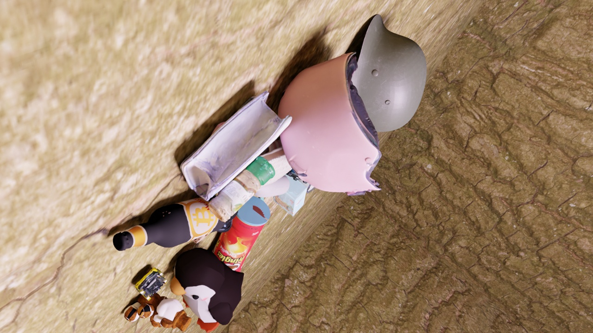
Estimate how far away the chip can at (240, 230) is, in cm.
96.5
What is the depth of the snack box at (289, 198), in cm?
115.8
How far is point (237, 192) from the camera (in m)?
0.619
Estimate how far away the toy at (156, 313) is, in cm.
79.8
